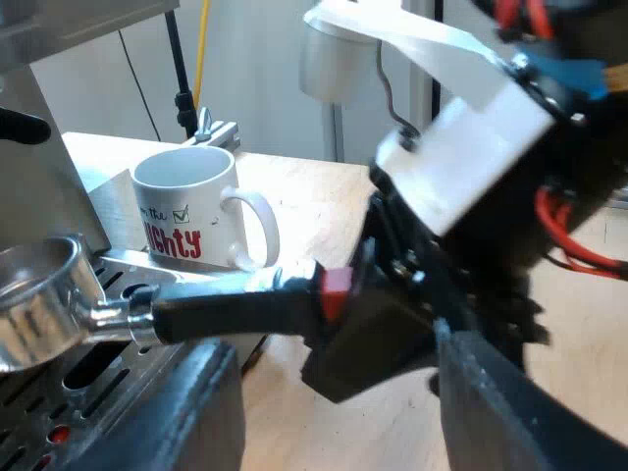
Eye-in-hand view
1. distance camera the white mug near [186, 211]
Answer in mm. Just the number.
446
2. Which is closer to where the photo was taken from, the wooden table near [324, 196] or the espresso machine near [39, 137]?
espresso machine
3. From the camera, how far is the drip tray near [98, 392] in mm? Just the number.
316
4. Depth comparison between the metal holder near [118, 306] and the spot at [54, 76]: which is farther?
spot at [54, 76]
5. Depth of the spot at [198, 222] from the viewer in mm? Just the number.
453
